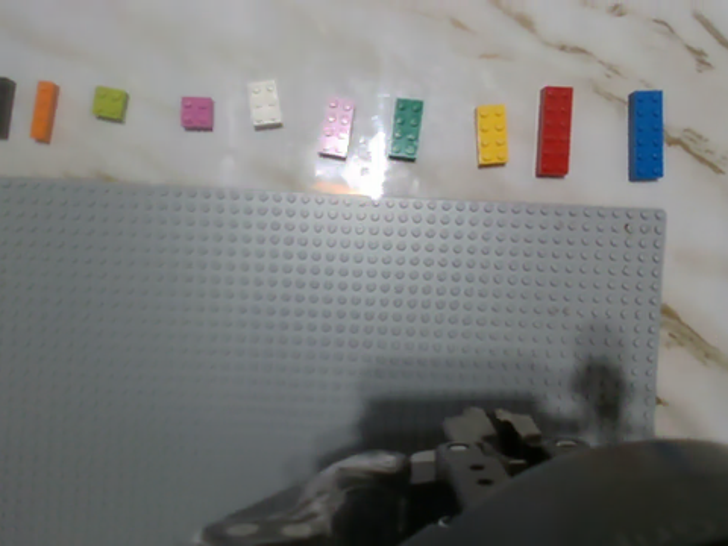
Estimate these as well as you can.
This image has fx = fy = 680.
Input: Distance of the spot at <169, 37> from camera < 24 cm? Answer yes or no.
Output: No
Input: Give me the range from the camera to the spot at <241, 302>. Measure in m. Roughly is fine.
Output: About 0.39 m
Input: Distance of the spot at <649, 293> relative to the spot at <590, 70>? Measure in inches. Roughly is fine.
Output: About 5 in
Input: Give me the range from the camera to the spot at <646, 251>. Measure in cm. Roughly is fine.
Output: About 39 cm
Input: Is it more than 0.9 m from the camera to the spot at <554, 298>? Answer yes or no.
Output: No
